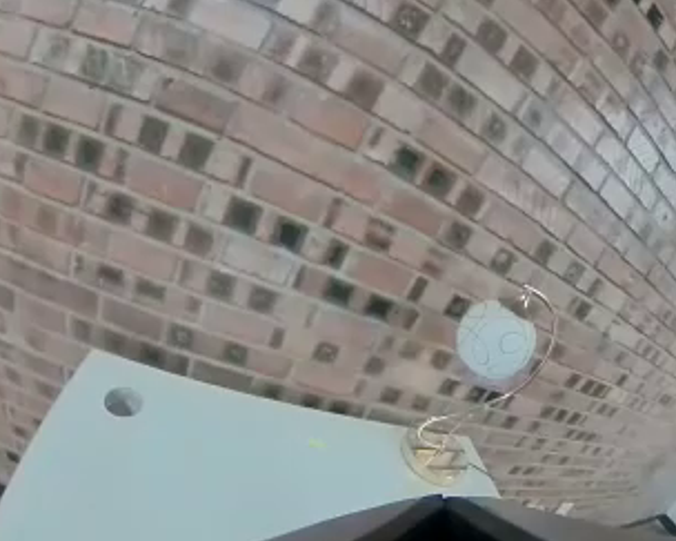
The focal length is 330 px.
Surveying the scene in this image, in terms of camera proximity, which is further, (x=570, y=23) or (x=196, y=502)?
(x=570, y=23)

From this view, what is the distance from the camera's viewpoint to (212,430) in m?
0.500

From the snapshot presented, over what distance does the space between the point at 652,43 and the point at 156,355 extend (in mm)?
1143

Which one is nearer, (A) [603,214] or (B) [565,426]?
(A) [603,214]

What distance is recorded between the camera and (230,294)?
585 millimetres

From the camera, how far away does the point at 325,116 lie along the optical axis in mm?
497

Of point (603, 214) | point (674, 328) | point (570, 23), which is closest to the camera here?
point (570, 23)

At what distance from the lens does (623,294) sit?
0.637 meters

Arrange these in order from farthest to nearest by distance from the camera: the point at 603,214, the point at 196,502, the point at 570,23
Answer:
the point at 603,214, the point at 570,23, the point at 196,502

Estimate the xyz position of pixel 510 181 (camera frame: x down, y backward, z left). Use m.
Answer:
(-0.167, -0.536, -0.292)

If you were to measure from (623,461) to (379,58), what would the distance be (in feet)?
5.640

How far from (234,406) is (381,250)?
1.210 ft

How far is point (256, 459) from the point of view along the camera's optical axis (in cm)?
48.0

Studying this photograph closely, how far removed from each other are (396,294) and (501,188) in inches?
10.59

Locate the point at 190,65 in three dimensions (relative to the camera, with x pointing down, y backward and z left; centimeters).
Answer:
(-29.0, -46.2, 22.2)

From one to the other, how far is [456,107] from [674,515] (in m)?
3.493

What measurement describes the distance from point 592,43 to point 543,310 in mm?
553

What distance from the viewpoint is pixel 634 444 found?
914mm

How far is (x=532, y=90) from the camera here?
1.572ft

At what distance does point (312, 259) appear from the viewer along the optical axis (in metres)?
0.572

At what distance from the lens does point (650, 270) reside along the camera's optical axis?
24.21 inches

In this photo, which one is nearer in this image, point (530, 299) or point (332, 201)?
point (332, 201)

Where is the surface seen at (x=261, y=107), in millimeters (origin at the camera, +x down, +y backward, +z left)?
(-233, -489, 117)
